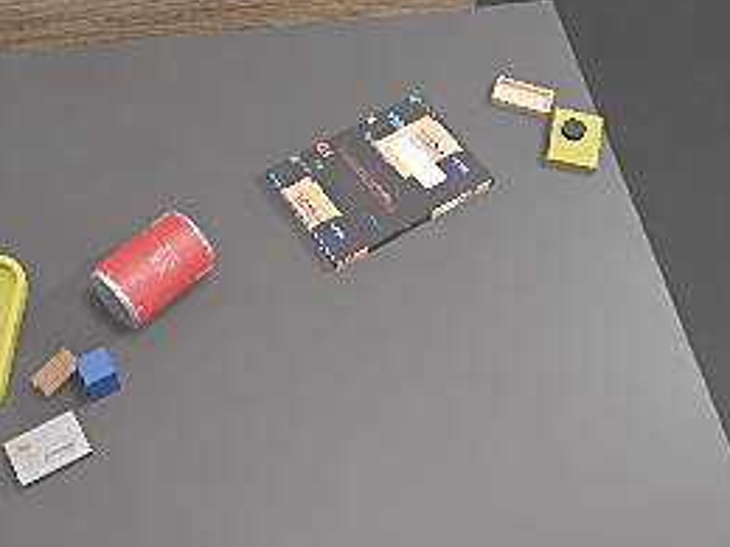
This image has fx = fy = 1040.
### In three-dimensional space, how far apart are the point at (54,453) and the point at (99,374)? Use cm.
8.6 cm

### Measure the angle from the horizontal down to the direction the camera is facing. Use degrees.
59°

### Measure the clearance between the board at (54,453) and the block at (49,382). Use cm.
2.4 cm

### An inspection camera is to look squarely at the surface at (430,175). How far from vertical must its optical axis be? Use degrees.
0°

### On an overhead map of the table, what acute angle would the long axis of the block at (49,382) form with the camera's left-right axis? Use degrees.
52°

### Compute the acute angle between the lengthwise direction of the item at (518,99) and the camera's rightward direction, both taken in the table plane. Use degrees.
18°

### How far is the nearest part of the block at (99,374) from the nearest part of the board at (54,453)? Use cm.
2.1 cm

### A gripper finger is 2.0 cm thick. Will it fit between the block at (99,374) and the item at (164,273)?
Yes

